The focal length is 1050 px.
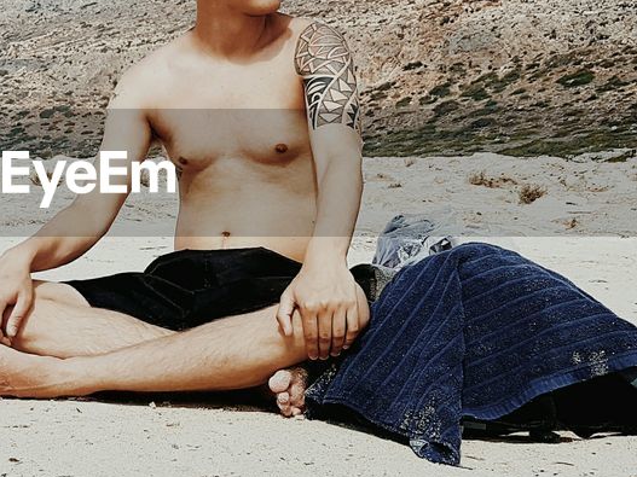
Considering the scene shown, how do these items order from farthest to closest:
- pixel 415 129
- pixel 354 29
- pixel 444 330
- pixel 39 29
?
pixel 39 29
pixel 354 29
pixel 415 129
pixel 444 330

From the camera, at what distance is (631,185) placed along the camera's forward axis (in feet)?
34.7

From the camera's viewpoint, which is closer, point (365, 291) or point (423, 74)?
point (365, 291)

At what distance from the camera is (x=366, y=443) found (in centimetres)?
267

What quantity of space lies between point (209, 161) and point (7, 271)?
2.39ft

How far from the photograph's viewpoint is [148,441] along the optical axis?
2587mm

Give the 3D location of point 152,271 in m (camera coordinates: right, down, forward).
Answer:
(-0.53, 0.10, 3.34)

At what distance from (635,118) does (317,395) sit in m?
26.7

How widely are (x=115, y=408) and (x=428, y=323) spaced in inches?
35.4

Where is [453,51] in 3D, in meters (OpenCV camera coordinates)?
(5.12, -7.20, 40.67)

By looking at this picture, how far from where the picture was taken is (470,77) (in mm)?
38456

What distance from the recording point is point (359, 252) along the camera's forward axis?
24.8ft

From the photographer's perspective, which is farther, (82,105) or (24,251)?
(82,105)

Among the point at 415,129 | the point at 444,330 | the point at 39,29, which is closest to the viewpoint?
the point at 444,330

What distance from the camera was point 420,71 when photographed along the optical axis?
40.6 metres

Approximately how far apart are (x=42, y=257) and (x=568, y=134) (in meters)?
25.2

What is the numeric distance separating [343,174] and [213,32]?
73 centimetres

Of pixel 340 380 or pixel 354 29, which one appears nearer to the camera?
pixel 340 380

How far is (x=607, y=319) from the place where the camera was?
9.11 ft

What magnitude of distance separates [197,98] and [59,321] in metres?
0.83

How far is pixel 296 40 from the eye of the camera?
3336 millimetres

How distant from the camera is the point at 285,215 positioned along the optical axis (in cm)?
326

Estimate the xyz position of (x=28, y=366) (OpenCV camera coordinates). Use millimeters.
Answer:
(-827, 366, 2943)
